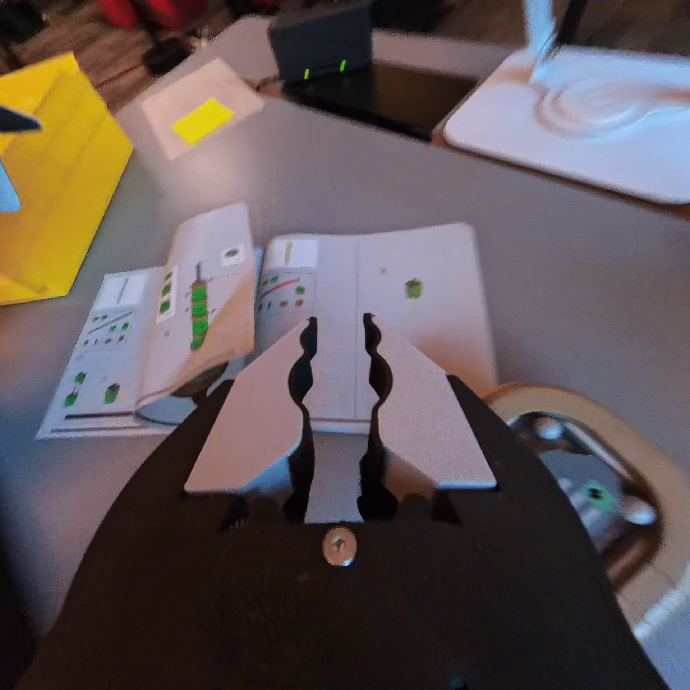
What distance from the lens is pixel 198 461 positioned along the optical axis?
2.71 inches

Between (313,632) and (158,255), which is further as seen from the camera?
(158,255)

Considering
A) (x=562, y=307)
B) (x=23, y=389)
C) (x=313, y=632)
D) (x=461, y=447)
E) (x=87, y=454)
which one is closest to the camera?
(x=313, y=632)

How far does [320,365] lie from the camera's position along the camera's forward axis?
8.92 inches

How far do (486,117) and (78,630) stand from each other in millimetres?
418

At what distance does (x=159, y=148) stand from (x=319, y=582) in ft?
1.835

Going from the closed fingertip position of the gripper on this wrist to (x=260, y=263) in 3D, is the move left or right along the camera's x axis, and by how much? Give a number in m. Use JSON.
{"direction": "left", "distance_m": 0.080}

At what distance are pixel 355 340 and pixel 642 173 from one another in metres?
0.266

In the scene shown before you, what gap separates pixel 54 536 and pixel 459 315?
34.3cm

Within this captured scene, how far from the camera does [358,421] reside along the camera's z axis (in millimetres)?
204

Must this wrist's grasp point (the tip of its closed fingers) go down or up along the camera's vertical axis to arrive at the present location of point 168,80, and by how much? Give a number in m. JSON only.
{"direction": "up", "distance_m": 0.452}

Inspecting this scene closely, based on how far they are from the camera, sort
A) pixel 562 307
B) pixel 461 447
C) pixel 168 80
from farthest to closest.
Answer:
pixel 168 80 > pixel 562 307 > pixel 461 447

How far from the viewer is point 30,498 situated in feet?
0.758

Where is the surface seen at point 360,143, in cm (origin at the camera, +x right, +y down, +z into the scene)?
(1.8, -22.8, 32.8)

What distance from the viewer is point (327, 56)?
14.83 inches

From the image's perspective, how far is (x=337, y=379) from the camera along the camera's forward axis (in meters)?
0.220

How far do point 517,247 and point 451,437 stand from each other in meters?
0.220

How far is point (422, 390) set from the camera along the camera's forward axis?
3.50 inches

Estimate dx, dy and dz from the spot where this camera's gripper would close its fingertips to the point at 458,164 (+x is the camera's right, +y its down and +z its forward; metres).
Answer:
(0.112, -0.164, 0.131)

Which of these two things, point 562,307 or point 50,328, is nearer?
point 562,307

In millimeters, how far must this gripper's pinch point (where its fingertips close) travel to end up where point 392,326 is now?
83

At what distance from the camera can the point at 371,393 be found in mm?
209

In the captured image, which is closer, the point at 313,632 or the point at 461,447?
the point at 313,632

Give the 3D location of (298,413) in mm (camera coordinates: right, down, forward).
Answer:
(-13, 19, 82)

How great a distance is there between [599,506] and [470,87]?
41.5 centimetres

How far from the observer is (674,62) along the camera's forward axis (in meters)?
0.271

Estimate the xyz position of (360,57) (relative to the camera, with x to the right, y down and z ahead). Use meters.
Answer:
(0.020, -0.372, 0.375)
